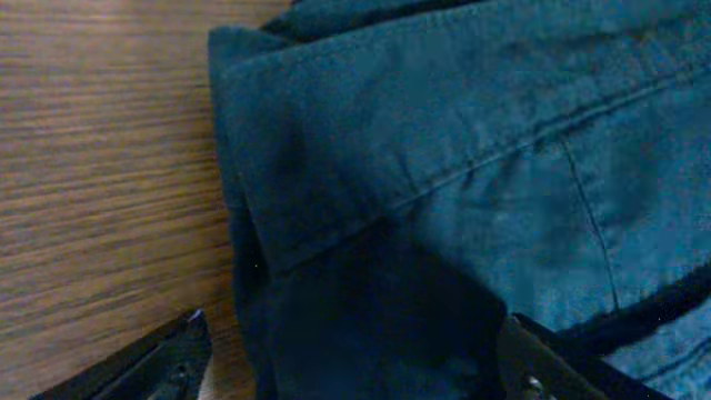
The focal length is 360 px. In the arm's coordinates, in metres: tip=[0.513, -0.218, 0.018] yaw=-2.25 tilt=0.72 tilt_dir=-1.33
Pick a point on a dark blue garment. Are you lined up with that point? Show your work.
Dark blue garment: at (446, 145)
Going straight down, the gripper lands at: (332, 322)
Offset right in the picture ~ 0.038 m
Offset up in the picture ~ 0.056 m
Picture right, in the arm's axes = (cos(yaw), sin(yaw)) = (cos(-2.25), sin(-2.25)) = (-0.628, -0.778)
Picture up, in the arm's axes = (-sin(yaw), cos(yaw)) = (0.778, -0.628)
Move = offset right * picture right + offset up * picture up = 0.038 * (-0.628, -0.778) + 0.056 * (0.778, -0.628) = (0.020, -0.065) m
New position = tip + move = (0.513, -0.218) + (0.020, -0.065) = (0.533, -0.283) m
Distance to move = sqrt(0.020**2 + (-0.065)**2) = 0.068 m
Lined up (within 0.02 m)? 0.068 >= 0.02, so no
